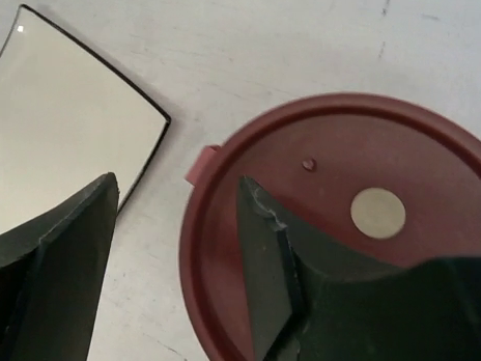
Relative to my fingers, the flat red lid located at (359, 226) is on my right.
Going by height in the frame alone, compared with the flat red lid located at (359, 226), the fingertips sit higher.
